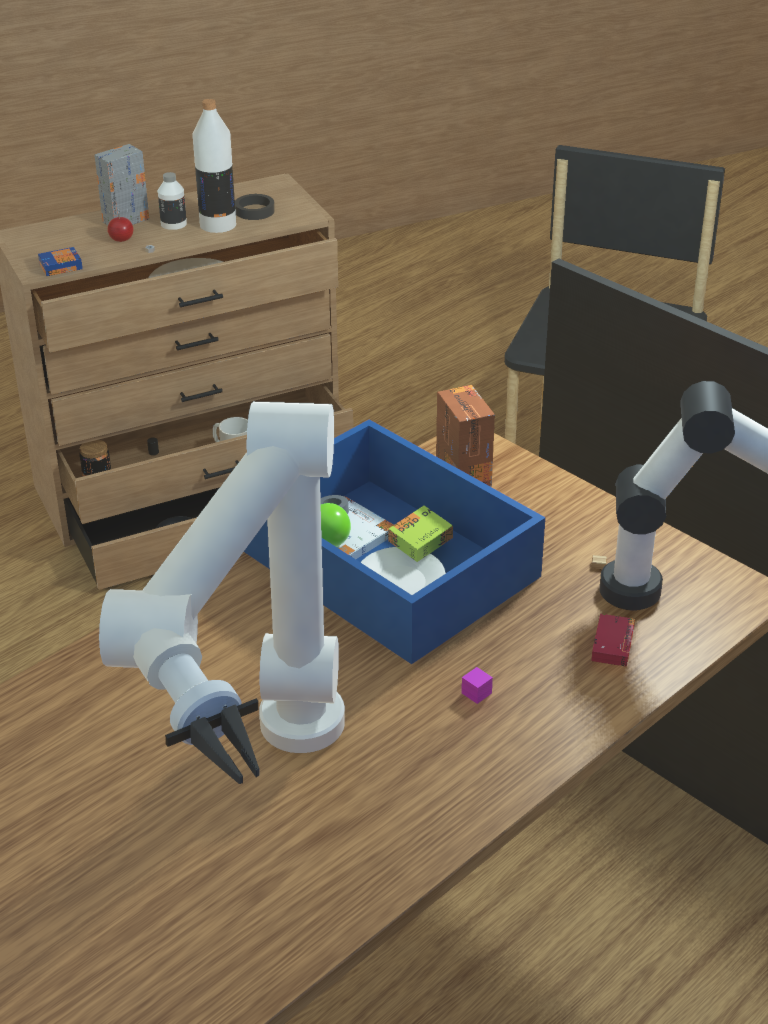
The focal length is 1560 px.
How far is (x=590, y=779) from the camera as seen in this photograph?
131.16 inches

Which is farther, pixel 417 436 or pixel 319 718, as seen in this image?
pixel 417 436

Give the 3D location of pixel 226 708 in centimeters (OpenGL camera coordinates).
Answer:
(-18.0, -22.4, -178.3)

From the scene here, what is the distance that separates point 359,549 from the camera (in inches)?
101.13

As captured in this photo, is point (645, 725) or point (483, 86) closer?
point (645, 725)

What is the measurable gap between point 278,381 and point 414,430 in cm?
56.8

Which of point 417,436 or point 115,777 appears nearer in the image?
point 115,777

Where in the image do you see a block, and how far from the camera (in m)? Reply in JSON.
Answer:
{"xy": [477, 685], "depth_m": 2.285}

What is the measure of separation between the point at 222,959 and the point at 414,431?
102.76 inches

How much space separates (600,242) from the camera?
4009mm

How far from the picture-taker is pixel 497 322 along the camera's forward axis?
16.088 feet

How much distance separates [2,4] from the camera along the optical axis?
4.450 meters

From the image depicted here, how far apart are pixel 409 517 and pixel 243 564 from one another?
28.4 cm

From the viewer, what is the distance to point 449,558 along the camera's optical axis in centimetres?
257.4

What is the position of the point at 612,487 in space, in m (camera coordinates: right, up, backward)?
(0.448, 0.048, -3.062)

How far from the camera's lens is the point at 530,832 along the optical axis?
10.541ft

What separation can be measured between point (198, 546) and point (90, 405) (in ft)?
6.442

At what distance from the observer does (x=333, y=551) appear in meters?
2.400
